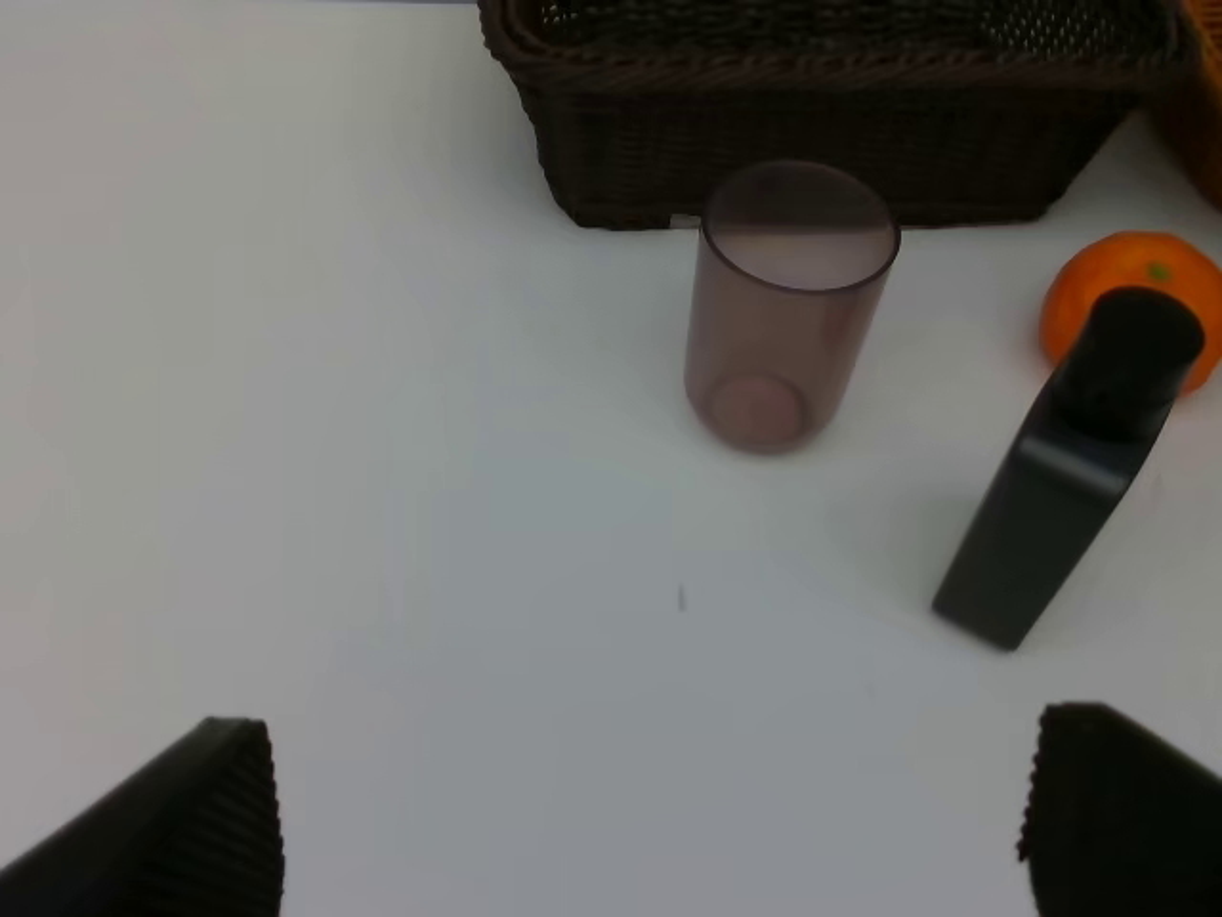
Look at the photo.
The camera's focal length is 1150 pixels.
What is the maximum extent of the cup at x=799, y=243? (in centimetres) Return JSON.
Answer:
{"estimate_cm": 11}
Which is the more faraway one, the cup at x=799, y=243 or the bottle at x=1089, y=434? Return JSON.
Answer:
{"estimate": "cup"}
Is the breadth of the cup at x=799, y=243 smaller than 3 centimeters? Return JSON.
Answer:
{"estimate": false}
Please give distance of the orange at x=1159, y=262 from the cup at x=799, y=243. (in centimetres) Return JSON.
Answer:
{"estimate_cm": 16}
